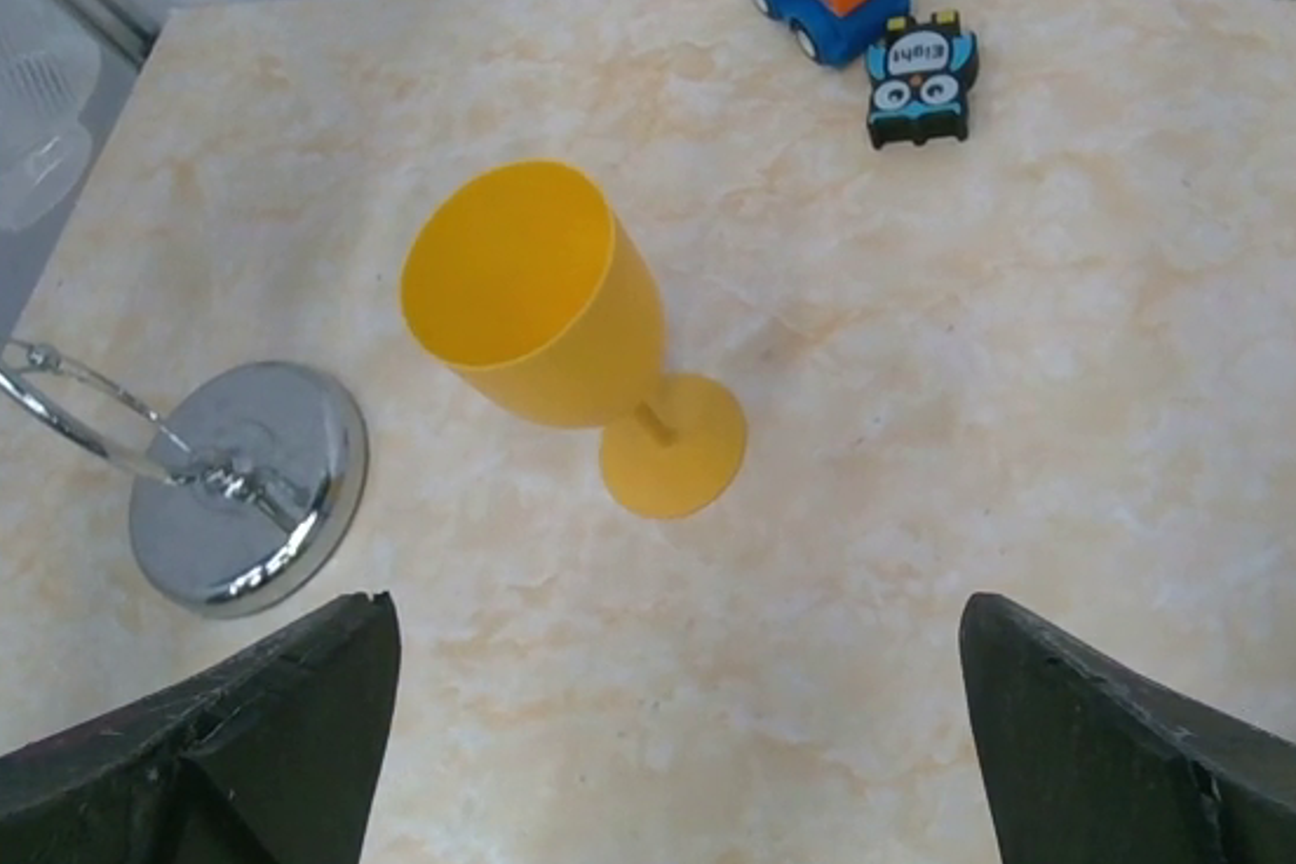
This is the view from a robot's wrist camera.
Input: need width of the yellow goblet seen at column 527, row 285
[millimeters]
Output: 68 mm
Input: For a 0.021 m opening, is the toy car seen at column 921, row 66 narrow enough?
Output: no
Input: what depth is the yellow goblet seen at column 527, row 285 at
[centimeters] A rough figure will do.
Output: 39 cm
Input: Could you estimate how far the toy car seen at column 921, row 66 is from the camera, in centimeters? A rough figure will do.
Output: 50 cm
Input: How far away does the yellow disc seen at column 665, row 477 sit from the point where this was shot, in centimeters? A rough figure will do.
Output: 48 cm
